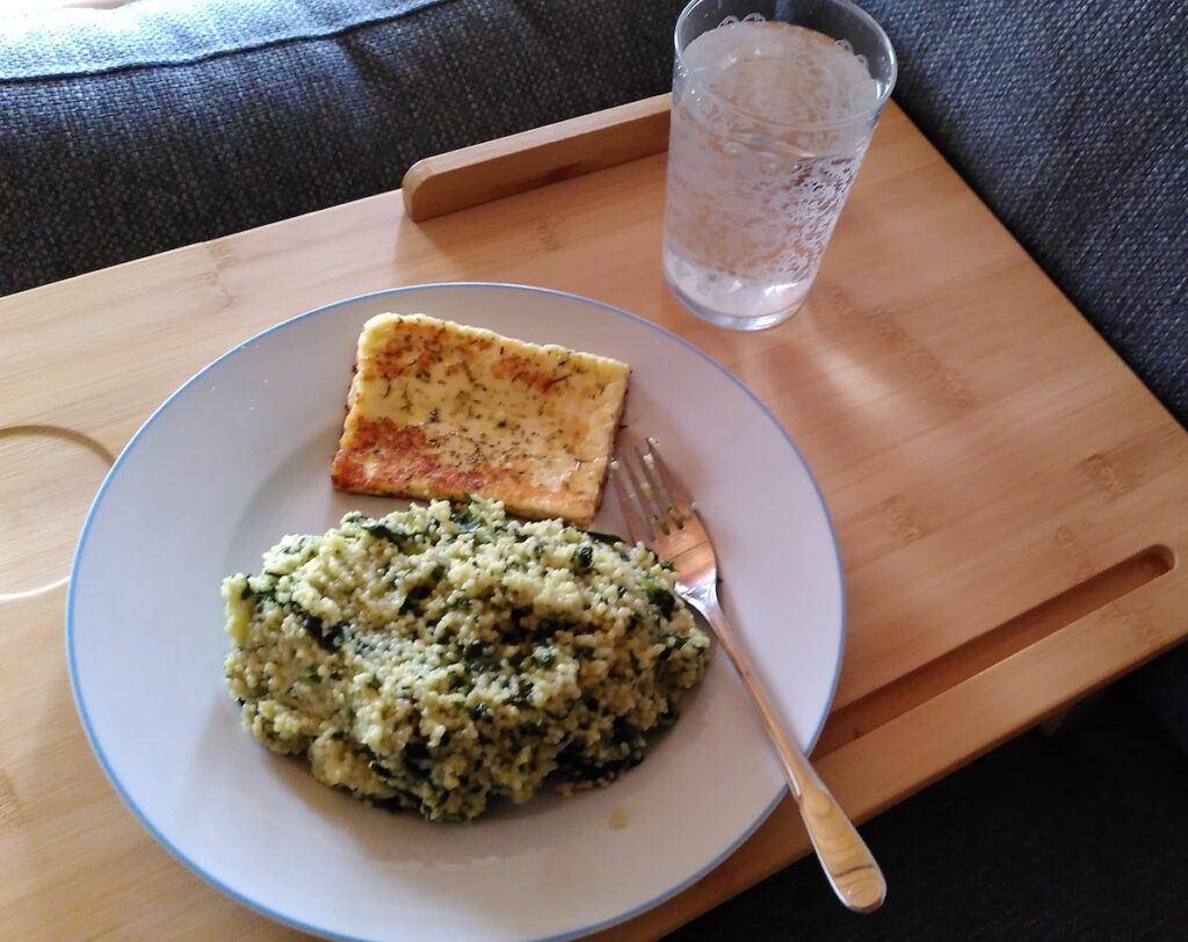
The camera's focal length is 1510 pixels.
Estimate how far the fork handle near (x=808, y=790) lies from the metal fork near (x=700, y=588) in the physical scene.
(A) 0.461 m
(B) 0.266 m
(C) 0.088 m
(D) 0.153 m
C
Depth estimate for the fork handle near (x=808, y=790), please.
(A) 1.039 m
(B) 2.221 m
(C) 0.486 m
C
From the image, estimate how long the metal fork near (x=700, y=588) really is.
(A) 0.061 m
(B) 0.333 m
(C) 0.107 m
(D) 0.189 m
D
